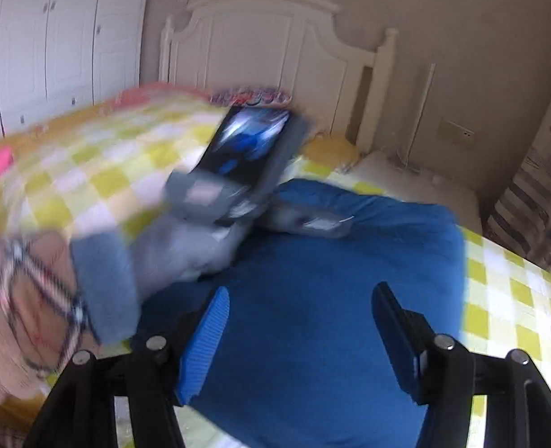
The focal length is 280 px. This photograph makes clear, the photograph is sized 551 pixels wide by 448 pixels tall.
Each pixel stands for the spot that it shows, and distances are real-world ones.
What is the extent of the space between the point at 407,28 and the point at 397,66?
0.184m

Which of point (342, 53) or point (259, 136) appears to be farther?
point (342, 53)

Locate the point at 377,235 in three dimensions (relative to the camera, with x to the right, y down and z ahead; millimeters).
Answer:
(91, 11, 237)

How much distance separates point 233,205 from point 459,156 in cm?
115.1

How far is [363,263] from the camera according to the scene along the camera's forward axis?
21.1cm

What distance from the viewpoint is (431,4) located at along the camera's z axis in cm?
72.7

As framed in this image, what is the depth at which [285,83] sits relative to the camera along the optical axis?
123.9 cm

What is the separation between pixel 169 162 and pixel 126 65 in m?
1.958

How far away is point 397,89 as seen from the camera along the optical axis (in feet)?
3.261

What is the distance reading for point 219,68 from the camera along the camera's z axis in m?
1.393

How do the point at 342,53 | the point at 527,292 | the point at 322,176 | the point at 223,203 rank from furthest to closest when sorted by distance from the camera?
the point at 342,53 → the point at 322,176 → the point at 527,292 → the point at 223,203

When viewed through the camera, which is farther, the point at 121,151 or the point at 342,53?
the point at 342,53

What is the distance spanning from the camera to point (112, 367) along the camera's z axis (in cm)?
6.8

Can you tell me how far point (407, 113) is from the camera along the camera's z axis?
3.339 ft

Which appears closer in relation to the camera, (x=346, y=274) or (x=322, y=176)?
(x=346, y=274)

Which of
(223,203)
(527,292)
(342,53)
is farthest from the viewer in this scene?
(342,53)

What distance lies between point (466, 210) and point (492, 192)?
0.295 m

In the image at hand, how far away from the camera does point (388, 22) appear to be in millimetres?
871

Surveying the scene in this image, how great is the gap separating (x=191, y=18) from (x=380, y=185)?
5.133ft

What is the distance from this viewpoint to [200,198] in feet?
0.634

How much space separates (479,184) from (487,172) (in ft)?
0.227

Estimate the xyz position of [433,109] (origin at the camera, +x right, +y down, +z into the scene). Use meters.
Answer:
(0.649, -0.479, 0.949)

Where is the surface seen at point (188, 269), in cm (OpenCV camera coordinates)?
(-6.8, 3.5, 20.7)
